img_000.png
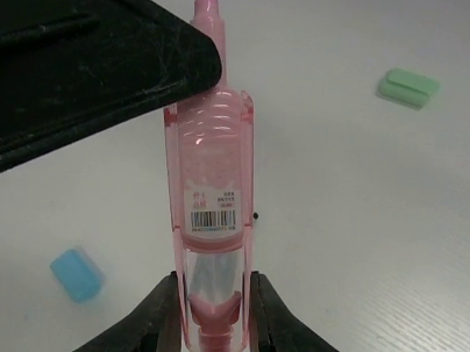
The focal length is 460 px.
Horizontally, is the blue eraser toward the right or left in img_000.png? left
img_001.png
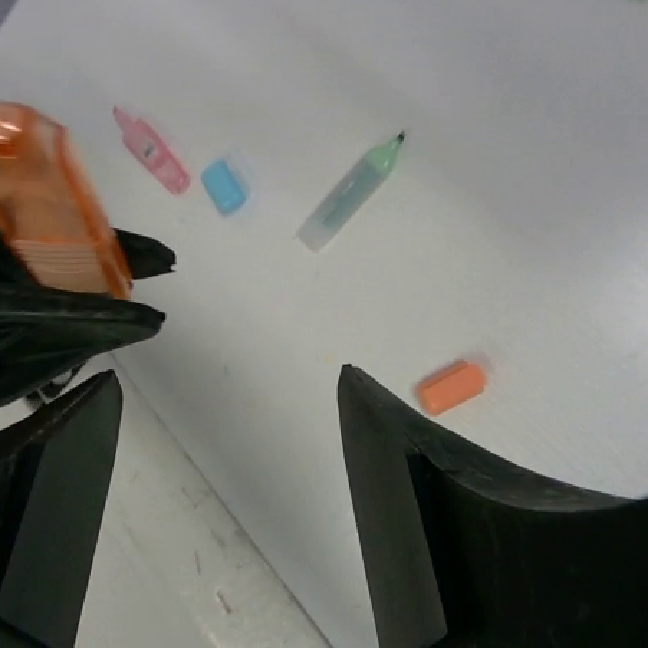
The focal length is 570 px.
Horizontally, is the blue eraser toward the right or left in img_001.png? left
